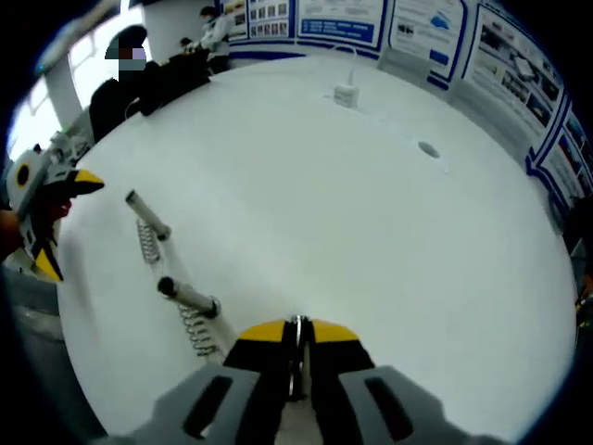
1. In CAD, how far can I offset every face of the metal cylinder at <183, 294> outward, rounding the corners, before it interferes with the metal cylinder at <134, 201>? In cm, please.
8 centimeters
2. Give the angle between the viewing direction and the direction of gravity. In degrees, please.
33 degrees
